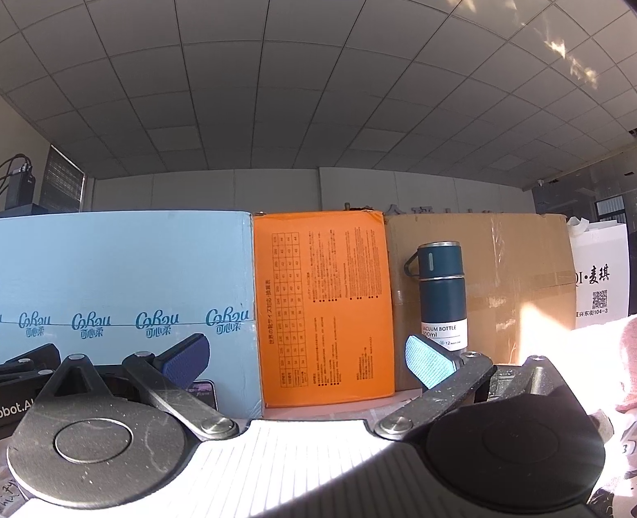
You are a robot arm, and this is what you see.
### Identify the one closer to the camera: the spot at pixel (399, 300) or the spot at pixel (416, 78).
1) the spot at pixel (399, 300)
2) the spot at pixel (416, 78)
1

### how far the spot at pixel (345, 261) from the spot at pixel (205, 122)
1) 16.7 feet
2) 5.9 feet
3) 9.9 feet
4) 28.0 feet
3

### How far does the camera sit from the spot at pixel (390, 325)?
1) 2.5 feet
2) 1.4 feet
2

### Of the spot at pixel (345, 261) and the spot at pixel (481, 70), which lies nearer to the camera?
1) the spot at pixel (345, 261)
2) the spot at pixel (481, 70)
1

### Compute the depth of the spot at pixel (87, 70) in camera coordinates.
1) 2.6 feet
2) 5.1 feet
2

